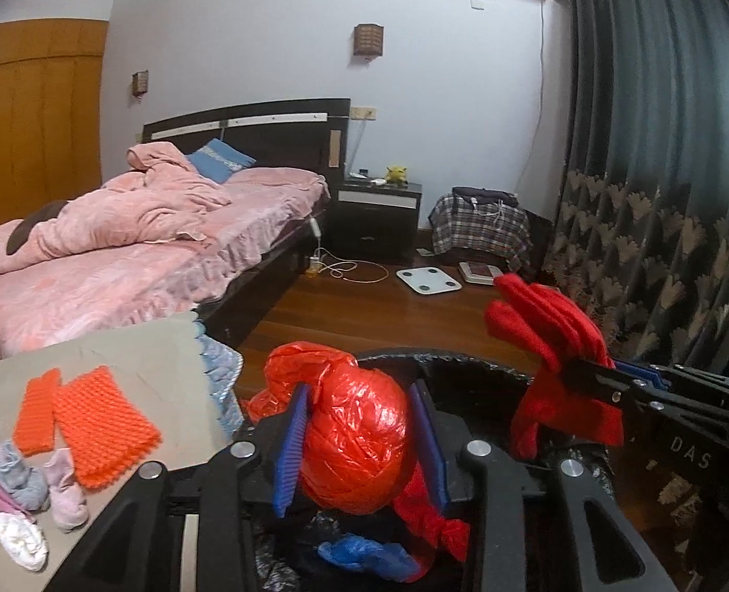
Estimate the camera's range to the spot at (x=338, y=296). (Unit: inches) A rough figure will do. 61 inches
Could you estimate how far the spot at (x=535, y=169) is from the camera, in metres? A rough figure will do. 1.82 metres
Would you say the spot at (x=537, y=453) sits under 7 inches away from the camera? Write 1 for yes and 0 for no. 0
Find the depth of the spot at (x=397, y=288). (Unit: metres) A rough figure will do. 1.67 metres
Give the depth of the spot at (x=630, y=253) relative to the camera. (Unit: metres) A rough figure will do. 0.98 metres
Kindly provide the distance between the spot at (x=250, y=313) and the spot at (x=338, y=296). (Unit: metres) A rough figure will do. 0.48 metres
